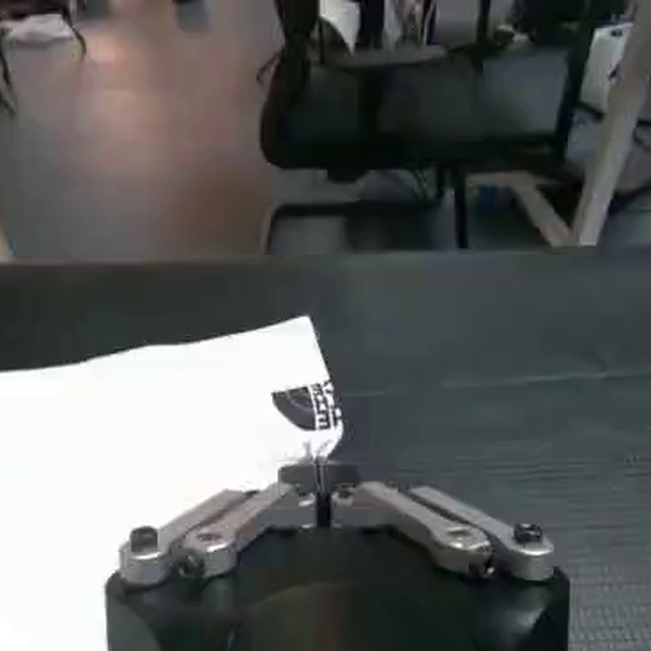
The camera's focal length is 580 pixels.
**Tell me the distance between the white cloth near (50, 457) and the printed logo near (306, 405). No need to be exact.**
Approximately 108 mm.

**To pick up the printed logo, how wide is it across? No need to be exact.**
I'd put it at 23 mm.

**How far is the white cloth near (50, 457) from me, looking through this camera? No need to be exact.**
236 mm or so.

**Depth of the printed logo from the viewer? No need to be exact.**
247 mm or so.

